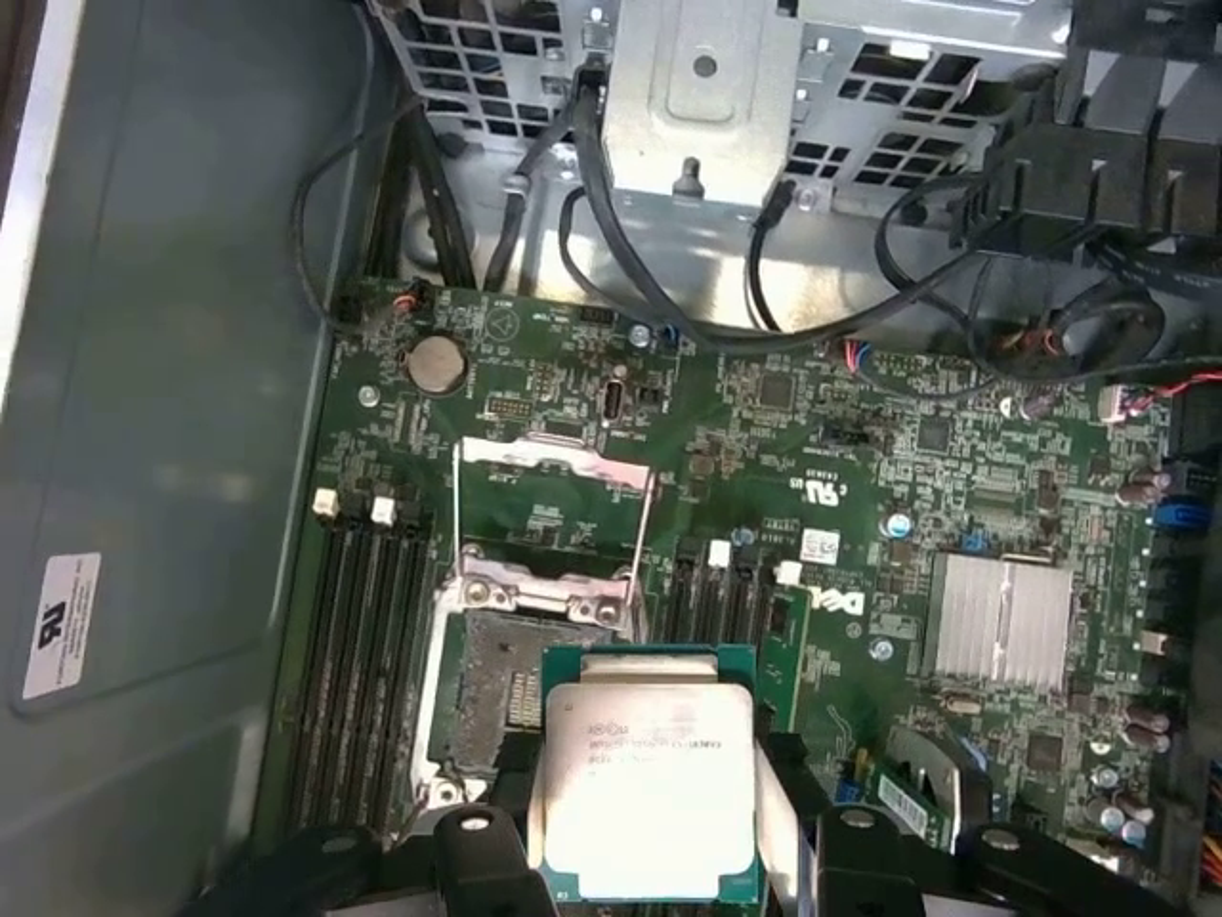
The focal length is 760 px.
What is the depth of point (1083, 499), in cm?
26.9
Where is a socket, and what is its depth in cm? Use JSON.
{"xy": [501, 696], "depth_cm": 26.5}
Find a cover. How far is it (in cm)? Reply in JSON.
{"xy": [556, 505], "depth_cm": 27.3}
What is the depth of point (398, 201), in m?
0.296
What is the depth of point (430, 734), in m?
0.266
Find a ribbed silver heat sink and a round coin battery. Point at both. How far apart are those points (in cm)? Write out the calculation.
Ribbed silver heat sink: at (997, 621), depth ~ 25.6 cm
Round coin battery: at (440, 360), depth ~ 27.1 cm
Difference in the image plane ~ 21.3 cm
Depth difference = 27.1 - 25.6 = 1.5 cm
Straight-line distance = sqrt(difference in the image plane**2 + depth difference**2) = sqrt(21.3**2 + 1.5**2) = 21.4 cm
